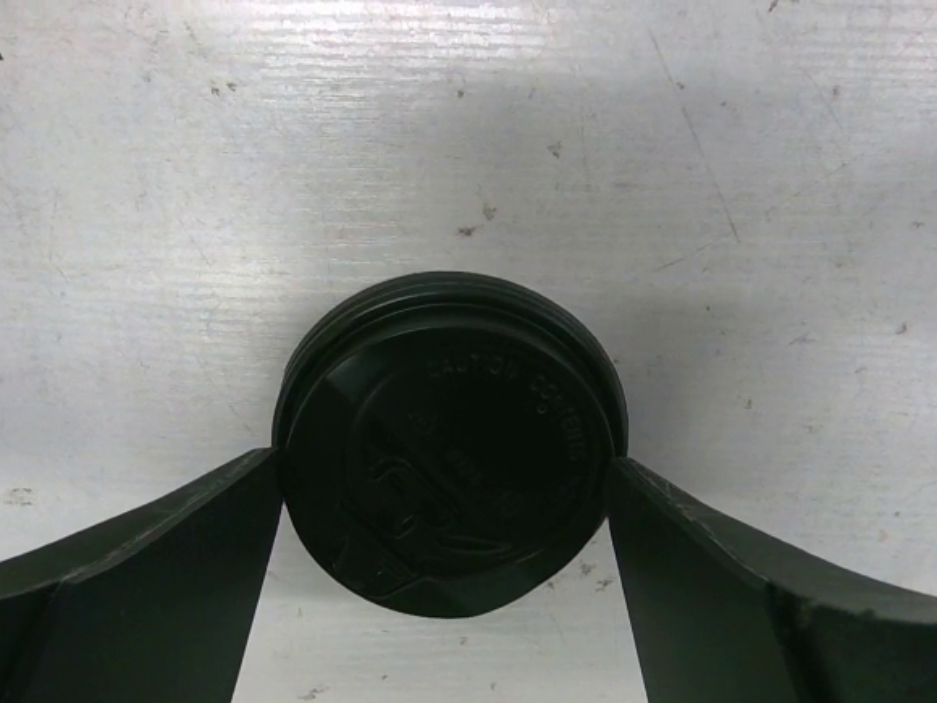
How far is the black lid from me, looking through this camera? No need to be exact.
I'd say 145 millimetres.
Before I pick it up, is the black lid wider than 33 millimetres? Return a boolean.
True
